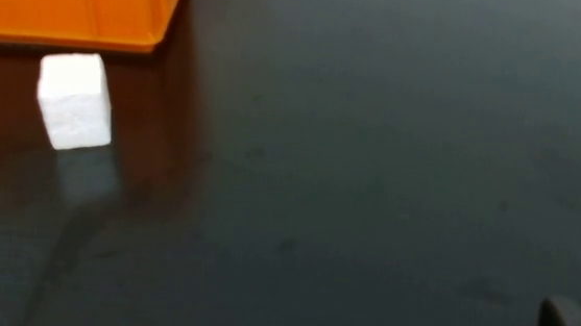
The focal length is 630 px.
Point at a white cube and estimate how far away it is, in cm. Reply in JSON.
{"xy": [74, 101], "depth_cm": 30.4}
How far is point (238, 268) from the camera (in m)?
0.269
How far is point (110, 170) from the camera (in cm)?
30.9
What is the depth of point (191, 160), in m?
0.321
